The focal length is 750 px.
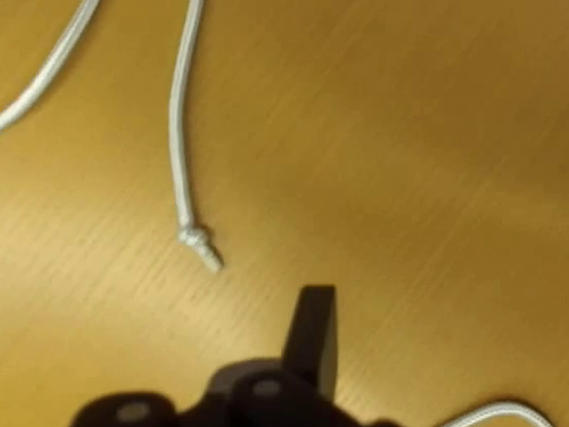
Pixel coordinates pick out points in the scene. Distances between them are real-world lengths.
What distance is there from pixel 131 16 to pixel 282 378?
286 mm

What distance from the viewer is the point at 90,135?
37.1 cm

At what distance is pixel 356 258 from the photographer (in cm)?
36.6

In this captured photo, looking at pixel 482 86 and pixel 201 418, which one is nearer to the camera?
pixel 201 418

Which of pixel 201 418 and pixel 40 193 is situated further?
pixel 40 193

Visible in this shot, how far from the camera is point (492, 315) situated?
0.362 metres

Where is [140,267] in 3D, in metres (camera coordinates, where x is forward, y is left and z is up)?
(0.372, 0.067, -0.026)

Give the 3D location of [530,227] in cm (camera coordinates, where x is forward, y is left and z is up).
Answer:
(36.0, -12.2, -0.7)

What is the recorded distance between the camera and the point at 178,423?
0.115m

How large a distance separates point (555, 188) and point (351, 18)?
131 millimetres

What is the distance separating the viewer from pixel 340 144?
36.5 cm

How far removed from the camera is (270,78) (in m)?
0.366

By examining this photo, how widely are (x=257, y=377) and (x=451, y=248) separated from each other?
26.0 centimetres

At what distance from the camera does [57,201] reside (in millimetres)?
373

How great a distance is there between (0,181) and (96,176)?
0.043 metres

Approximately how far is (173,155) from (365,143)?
0.300 feet

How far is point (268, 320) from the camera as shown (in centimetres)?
36.9

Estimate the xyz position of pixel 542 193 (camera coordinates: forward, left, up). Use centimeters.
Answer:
(35.9, -12.8, 1.0)

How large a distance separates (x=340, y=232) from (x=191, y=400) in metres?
0.108

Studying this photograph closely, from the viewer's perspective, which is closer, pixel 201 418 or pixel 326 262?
pixel 201 418

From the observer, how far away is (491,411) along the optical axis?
0.360 meters
